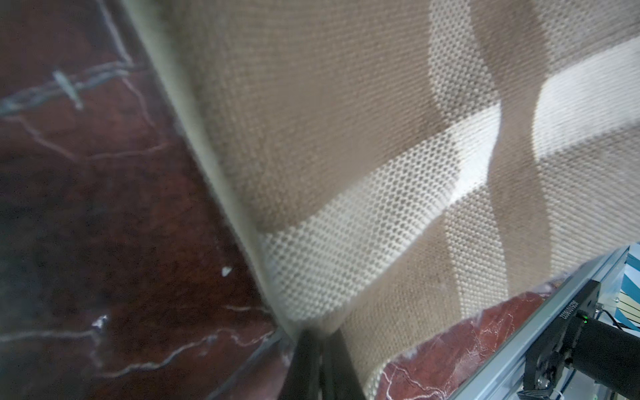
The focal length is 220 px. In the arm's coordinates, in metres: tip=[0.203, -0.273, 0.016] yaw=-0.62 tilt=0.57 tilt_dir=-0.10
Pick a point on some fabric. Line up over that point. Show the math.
Fabric: at (425, 135)
Where the gripper would land: (312, 317)
Error right in the image ≈ 0.033 m
Error up in the image ≈ 0.074 m
Image right, in the arm's axes = (cos(yaw), sin(yaw)) = (cos(-0.62), sin(-0.62)) = (0.814, -0.581)
Image up, in the arm's axes = (-sin(yaw), cos(yaw)) = (0.581, 0.814)
Move = error right × image right + error up × image up = 0.033 × (0.814, -0.581) + 0.074 × (0.581, 0.814) = (0.070, 0.041) m
Goal = tip + move = (0.203, -0.273) + (0.070, 0.041) = (0.273, -0.232) m
Length of the move = √(0.070² + 0.041²) = 0.081 m
Lined up to begin with (within 0.02 m)? 0.081 ≥ 0.02, so no
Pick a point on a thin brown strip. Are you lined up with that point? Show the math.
Thin brown strip: at (507, 28)
Where the gripper would land: (312, 317)
Error right in the image ≈ 0.060 m
Error up in the image ≈ 0.108 m
Image right, in the arm's axes = (cos(yaw), sin(yaw)) = (cos(-0.62), sin(-0.62)) = (0.814, -0.581)
Image up, in the arm's axes = (-sin(yaw), cos(yaw)) = (0.581, 0.814)
Move = error right × image right + error up × image up = 0.060 × (0.814, -0.581) + 0.108 × (0.581, 0.814) = (0.112, 0.053) m
Goal = tip + move = (0.203, -0.273) + (0.112, 0.053) = (0.315, -0.220) m
Length of the move = √(0.112² + 0.053²) = 0.124 m
Lined up (within 0.02 m)? 0.124 ≥ 0.02, so no
